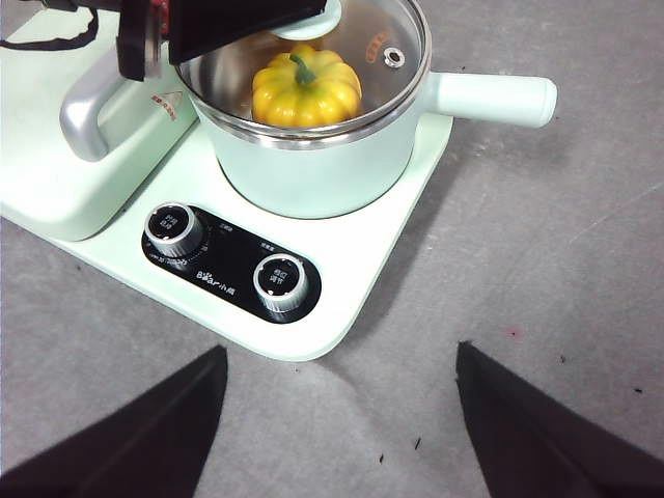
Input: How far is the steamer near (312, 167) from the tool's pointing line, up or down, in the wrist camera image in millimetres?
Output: Up: 16 mm
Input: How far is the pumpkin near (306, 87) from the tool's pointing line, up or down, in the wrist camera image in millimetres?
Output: Up: 58 mm
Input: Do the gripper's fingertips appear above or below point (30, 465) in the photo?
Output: Above
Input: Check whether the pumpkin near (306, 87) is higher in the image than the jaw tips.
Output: Yes
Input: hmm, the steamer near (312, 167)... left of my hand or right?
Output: Left
